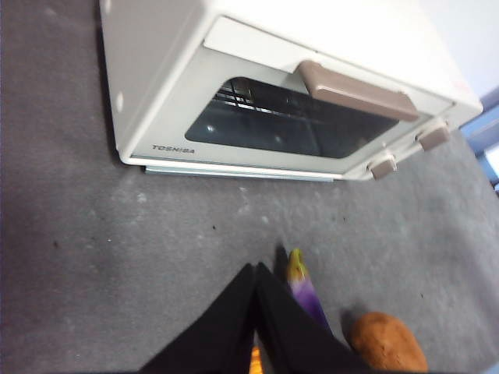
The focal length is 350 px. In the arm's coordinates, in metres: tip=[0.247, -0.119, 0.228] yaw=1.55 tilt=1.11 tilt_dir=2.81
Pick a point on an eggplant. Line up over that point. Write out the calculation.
Eggplant: pixel (308, 292)
Going straight down, the gripper lands: below the picture
Gap right in the picture: about 0.163 m
Gap up in the picture: about 0.083 m
Picture right, in the arm's axes = (cos(yaw), sin(yaw)) = (cos(1.55), sin(1.55)) = (0.021, 1.000)
Picture up, in the arm's axes = (-sin(yaw), cos(yaw)) = (-1.000, 0.021)
Move = gap right * picture right + gap up * picture up = 0.163 * (0.021, 1.000) + 0.083 * (-1.000, 0.021) = (-0.080, 0.165) m
Target = tip + move = (0.247, -0.119) + (-0.080, 0.165) = (0.167, 0.046) m
Distance to move = sqrt((-0.080)^2 + 0.165^2) = 0.183 m
Lined up already (within 0.02 m)? 0.183 >= 0.02, so no
